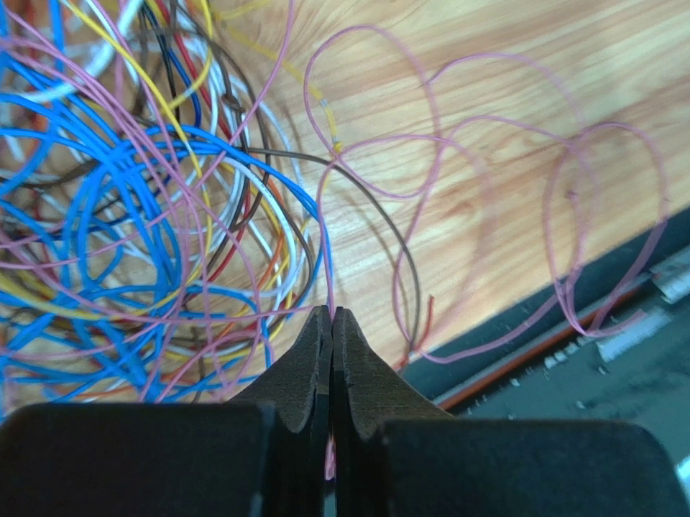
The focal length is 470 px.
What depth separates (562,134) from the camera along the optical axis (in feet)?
0.778

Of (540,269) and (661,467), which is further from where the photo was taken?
(540,269)

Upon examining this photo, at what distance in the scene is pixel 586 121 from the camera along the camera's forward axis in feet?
0.793

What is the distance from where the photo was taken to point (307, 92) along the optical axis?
19.0cm

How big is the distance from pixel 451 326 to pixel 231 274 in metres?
0.110

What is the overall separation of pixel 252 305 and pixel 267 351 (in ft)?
0.072

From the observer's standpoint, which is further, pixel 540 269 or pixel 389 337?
pixel 540 269

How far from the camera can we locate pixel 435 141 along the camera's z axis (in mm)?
213

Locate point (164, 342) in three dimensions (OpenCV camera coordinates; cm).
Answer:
(-6.8, 3.2, 17.4)

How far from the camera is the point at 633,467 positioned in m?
0.031

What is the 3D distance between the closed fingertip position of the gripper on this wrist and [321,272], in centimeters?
5.4

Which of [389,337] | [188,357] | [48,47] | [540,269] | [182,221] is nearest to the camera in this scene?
[48,47]

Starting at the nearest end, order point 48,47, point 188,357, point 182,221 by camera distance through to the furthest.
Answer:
1. point 48,47
2. point 182,221
3. point 188,357

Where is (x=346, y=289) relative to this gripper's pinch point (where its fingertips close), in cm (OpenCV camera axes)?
(0.4, -0.7, 5.8)

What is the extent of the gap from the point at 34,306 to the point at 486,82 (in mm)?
207

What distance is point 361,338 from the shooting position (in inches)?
4.55

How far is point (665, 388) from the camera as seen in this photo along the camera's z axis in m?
0.283

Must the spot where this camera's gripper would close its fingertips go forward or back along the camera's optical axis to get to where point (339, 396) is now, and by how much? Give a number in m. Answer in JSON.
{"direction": "back", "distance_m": 0.068}

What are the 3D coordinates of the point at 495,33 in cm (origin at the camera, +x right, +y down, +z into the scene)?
(6.9, -10.4, 21.7)

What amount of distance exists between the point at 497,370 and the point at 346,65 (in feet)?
0.558

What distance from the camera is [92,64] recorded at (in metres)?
0.123

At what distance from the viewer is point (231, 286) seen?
0.186 m

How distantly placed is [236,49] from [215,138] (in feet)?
0.186

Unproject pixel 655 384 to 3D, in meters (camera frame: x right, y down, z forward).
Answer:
(0.186, 0.076, 0.281)

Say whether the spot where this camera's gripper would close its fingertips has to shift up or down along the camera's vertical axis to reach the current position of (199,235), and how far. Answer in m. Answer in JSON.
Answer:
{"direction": "up", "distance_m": 0.028}

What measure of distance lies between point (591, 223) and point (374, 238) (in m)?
0.126
